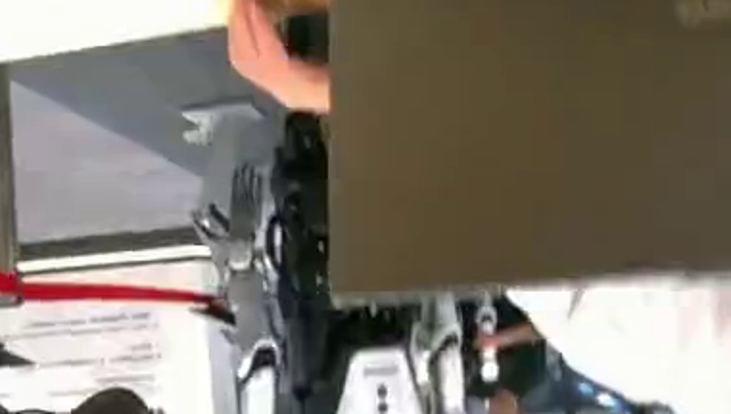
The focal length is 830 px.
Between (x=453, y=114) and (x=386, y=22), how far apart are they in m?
0.062

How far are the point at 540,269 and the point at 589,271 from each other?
18 millimetres

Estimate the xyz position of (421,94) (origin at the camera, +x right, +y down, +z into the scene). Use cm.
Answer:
(2.3, -4.9, 37.4)

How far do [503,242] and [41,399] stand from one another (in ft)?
27.271

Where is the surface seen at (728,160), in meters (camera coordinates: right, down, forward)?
(0.137, -0.018, 0.343)

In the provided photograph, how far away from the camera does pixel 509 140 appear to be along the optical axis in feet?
1.173

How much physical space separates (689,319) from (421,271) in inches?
26.58

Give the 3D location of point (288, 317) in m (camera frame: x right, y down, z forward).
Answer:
(-0.211, 0.297, 2.220)

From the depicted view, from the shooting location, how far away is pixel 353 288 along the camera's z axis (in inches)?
13.20

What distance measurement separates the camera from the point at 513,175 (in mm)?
349

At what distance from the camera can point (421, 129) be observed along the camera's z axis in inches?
14.40

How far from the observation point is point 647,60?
369 mm

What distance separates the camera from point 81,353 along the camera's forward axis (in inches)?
307.47

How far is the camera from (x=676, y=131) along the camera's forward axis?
351 millimetres

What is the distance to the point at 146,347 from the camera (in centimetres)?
785.0

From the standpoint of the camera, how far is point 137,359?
7838 millimetres

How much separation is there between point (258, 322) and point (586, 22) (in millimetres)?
1830
